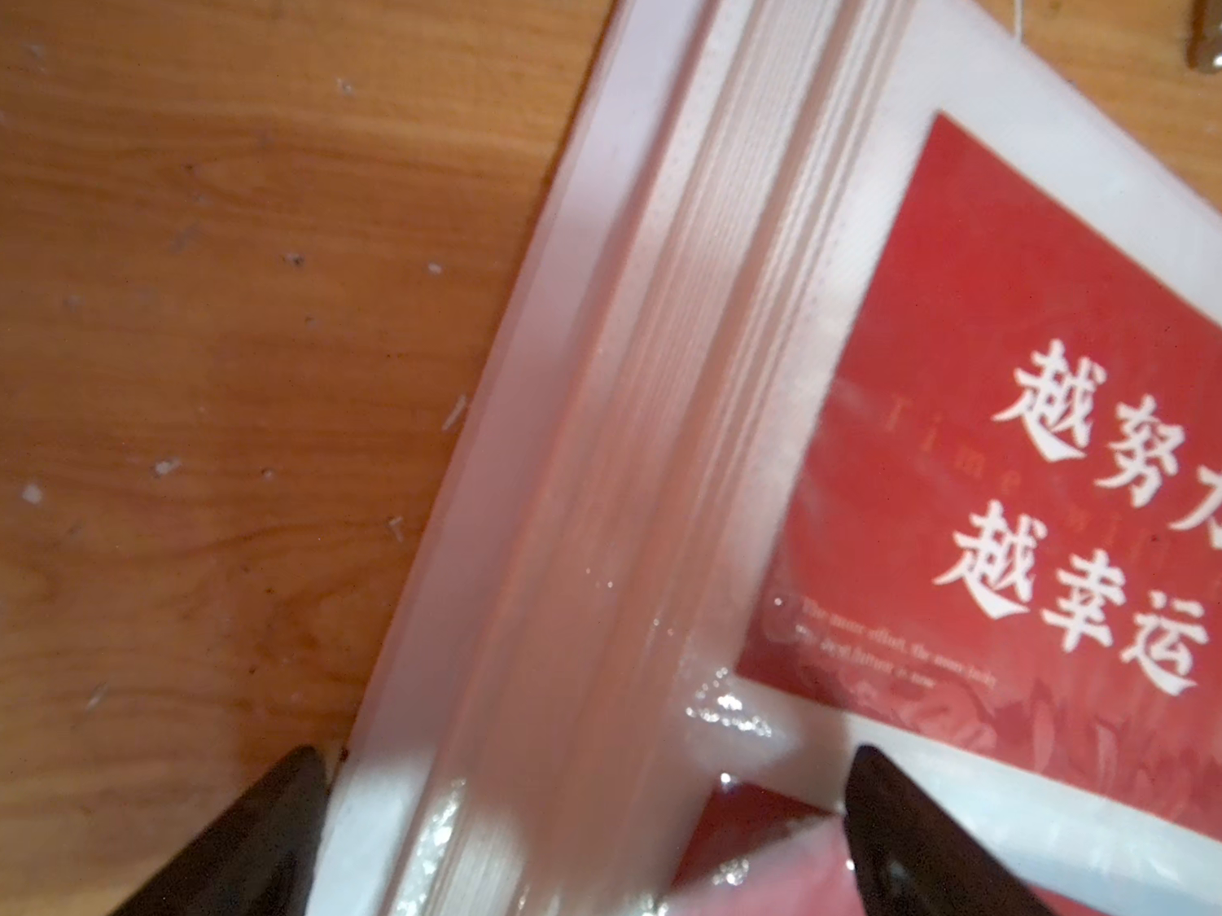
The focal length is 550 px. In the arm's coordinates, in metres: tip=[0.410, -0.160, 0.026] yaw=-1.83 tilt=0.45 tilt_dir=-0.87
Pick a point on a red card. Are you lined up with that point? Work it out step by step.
Red card: at (1063, 571)
Going straight down, the gripper lands at: (576, 770)
Gap right in the image: about 0.097 m
Gap up in the image: about 0.030 m
Image right, in the arm's axes = (cos(yaw), sin(yaw)) = (cos(-1.83), sin(-1.83)) = (-0.256, -0.967)
Image up, in the arm's axes = (-sin(yaw), cos(yaw)) = (0.967, -0.256)
Move = gap right * image right + gap up * image up = 0.097 * (-0.256, -0.967) + 0.030 * (0.967, -0.256) = (0.004, -0.101) m
Goal = tip + move = (0.410, -0.160) + (0.004, -0.101) = (0.414, -0.261) m
Length of the move = sqrt(0.004^2 + (-0.101)^2) = 0.101 m
Lined up (within 0.02 m)? 0.101 >= 0.02, so no
